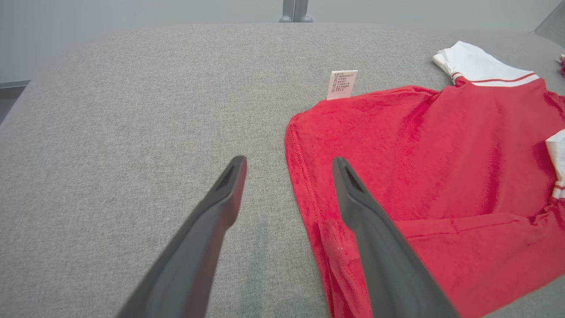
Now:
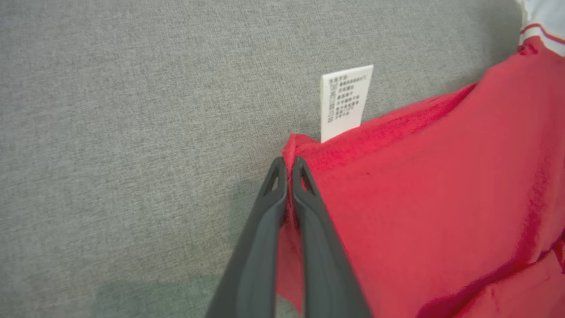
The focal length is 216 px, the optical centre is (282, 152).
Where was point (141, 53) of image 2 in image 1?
[230, 74]
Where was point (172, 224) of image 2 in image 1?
[232, 143]
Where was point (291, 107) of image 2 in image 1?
[304, 100]
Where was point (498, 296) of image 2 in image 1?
[456, 224]
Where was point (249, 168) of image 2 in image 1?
[276, 124]
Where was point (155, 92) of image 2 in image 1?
[234, 89]
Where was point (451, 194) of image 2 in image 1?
[410, 152]
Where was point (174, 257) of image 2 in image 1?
[230, 158]
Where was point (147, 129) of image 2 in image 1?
[228, 102]
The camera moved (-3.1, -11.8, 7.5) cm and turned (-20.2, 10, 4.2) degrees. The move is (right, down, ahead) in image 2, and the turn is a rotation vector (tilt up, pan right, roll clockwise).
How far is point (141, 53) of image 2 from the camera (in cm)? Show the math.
Same point in image 1: (230, 74)
Lens distortion: small
Without the rotation = (230, 74) rotated by (20.2, -10, -4.2) degrees = (159, -33)
Disparity in y = -33 - 53 = -86 px
Pixels from centre = -33 - 152 = -185 px
Depth = (focal length × move down - pixels from centre × move ahead) / disparity = (216 × (-11.8) - (-185) × 7.5) / (-86) = (-2548.8 - (-1387.5)) / (-86) = -1161.3 / (-86) = 13.5 cm
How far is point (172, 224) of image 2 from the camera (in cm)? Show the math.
Same point in image 1: (232, 143)
Lens distortion: small
Without the rotation = (232, 143) rotated by (20.2, -10, -4.2) degrees = (180, 65)
Disparity in y = 65 - 224 = -159 px
Pixels from centre = 65 - 152 = -87 px
Depth = (focal length × move down - pixels from centre × move ahead) / disparity = (216 × (-11.8) - (-87) × 7.5) / (-159) = (-2548.8 - (-652.5)) / (-159) = -1896.3 / (-159) = 11.9 cm
